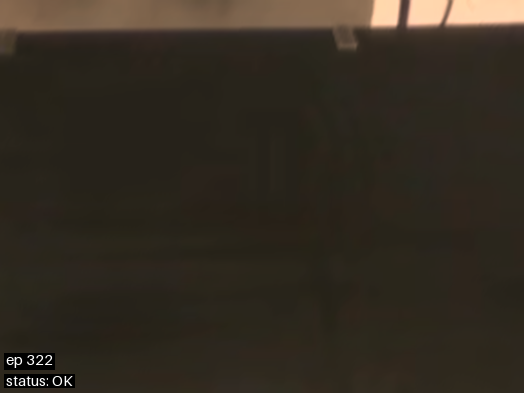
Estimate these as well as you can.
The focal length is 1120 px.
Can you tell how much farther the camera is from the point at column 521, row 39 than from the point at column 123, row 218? About 25.9cm.
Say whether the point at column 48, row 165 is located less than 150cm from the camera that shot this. Yep.
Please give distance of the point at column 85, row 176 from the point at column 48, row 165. About 3.2cm.
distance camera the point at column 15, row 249 About 77.5cm.
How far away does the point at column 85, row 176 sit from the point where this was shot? About 85.2cm.
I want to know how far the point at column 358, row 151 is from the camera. About 90.3cm.
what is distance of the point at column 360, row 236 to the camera About 81.1cm.
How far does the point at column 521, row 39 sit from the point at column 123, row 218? About 45.5cm.
